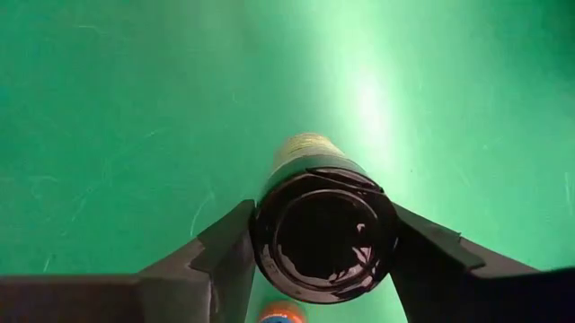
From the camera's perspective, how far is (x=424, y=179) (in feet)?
0.80

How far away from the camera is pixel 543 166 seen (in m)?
0.24

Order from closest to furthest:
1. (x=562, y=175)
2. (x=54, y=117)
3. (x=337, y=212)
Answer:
1. (x=337, y=212)
2. (x=562, y=175)
3. (x=54, y=117)

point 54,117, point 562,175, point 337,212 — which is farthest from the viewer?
point 54,117

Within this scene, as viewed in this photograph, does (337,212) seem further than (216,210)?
No

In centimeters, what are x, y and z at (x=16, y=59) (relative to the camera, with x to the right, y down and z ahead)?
(-25.6, -9.7, 27.0)

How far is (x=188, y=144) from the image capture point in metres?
0.26

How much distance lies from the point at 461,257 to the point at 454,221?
0.20 metres

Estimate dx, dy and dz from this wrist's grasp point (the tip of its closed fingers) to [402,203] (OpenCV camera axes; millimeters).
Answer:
(84, 15, 137)

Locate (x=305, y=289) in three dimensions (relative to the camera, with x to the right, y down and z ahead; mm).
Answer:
(4, 37, 86)

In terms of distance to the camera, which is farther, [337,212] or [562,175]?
[562,175]

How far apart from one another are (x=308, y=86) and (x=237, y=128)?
0.235 feet

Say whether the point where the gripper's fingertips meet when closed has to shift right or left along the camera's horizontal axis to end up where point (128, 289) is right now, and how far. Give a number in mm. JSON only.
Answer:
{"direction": "left", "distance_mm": 30}

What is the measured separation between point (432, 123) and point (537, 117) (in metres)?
0.09

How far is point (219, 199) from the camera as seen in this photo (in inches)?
10.12

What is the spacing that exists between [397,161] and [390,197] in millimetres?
32

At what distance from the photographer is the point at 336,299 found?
8.7 centimetres

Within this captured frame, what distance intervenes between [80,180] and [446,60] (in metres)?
0.34

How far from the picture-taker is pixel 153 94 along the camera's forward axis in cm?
26.1

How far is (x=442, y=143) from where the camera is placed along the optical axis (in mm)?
244

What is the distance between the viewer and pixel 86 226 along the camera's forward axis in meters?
0.27

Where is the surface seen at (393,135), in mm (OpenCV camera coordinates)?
(87, -24, 246)

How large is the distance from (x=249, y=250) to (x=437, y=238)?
0.172ft

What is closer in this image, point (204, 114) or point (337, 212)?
point (337, 212)

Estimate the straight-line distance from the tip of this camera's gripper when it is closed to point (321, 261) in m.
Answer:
0.03

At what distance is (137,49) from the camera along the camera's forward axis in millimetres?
262

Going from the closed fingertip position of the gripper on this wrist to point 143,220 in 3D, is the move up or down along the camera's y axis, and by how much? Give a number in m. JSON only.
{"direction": "down", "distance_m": 0.032}
